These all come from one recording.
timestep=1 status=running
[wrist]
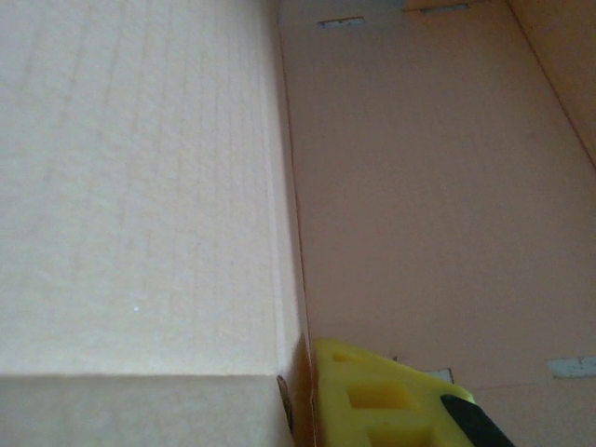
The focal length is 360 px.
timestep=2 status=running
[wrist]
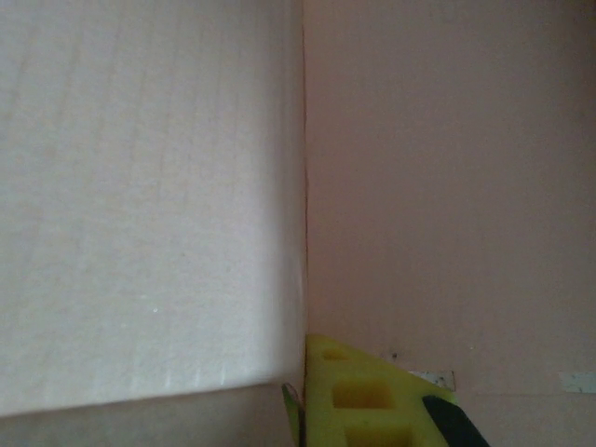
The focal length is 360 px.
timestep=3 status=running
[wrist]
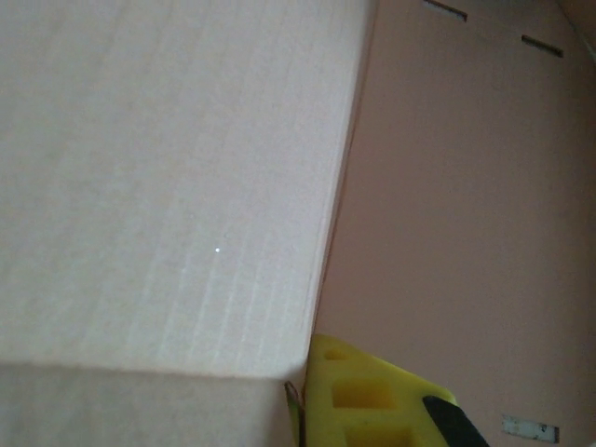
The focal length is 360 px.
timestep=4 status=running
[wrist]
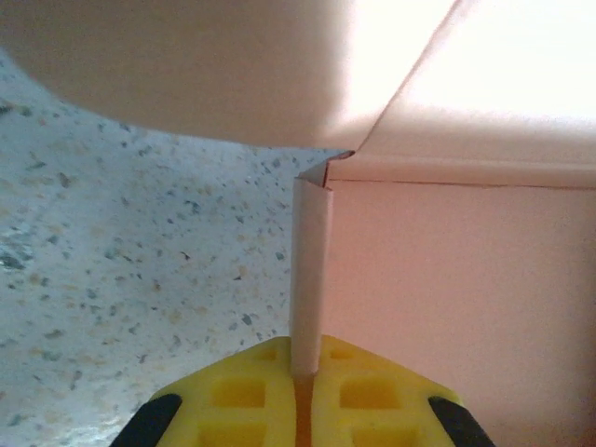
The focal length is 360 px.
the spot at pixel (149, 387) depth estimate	10.8 cm.
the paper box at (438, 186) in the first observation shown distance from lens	12.1 cm.
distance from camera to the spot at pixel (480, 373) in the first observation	9.7 cm.
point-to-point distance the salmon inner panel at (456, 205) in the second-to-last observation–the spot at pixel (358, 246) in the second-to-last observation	3.9 cm.
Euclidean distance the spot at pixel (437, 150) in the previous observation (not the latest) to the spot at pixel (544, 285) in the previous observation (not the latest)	5.8 cm.
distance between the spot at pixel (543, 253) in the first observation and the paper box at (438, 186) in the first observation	3.7 cm.
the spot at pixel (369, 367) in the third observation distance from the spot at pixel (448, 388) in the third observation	4.6 cm.
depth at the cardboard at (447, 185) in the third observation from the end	11.4 cm.
